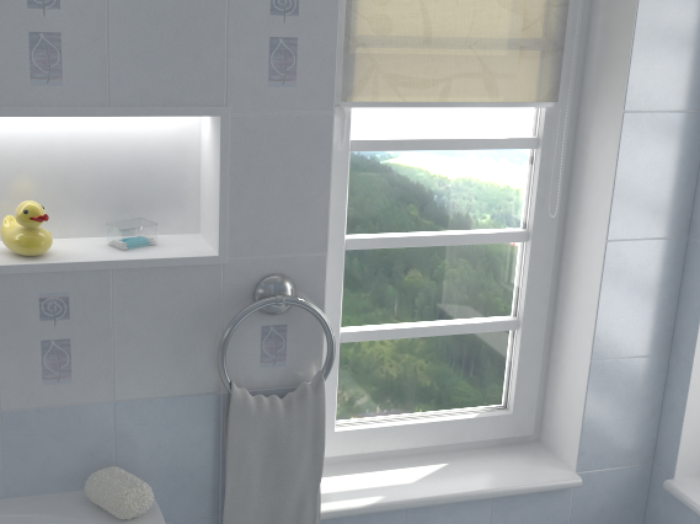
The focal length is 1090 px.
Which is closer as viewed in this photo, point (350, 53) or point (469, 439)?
point (350, 53)

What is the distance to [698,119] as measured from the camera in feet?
9.27

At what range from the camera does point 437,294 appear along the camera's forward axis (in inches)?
116

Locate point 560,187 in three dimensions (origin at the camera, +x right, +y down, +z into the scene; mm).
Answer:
(554, -195, 2896)

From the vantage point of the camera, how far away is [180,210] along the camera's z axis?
2.63m

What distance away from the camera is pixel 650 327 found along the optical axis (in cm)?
296

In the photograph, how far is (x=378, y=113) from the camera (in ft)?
9.01

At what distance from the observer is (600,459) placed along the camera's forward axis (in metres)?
3.03

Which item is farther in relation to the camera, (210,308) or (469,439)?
(469,439)

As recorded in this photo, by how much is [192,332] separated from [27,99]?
0.64m

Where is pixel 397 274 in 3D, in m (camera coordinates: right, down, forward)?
(0.13, 0.03, 2.89)

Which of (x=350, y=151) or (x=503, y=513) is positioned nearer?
(x=350, y=151)

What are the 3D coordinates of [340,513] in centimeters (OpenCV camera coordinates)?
(-2, 64, 275)

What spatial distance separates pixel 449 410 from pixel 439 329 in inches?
10.0

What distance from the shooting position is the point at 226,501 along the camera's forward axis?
8.53ft

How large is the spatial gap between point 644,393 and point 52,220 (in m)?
1.65

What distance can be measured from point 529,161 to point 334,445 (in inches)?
36.5

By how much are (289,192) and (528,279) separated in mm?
835

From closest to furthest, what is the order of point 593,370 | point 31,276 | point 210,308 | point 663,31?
point 31,276 < point 210,308 < point 663,31 < point 593,370

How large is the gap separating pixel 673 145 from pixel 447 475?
1.05 metres

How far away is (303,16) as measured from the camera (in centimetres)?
240

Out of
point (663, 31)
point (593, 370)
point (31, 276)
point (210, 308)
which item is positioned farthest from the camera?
point (593, 370)

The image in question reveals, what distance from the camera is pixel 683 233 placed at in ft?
9.55
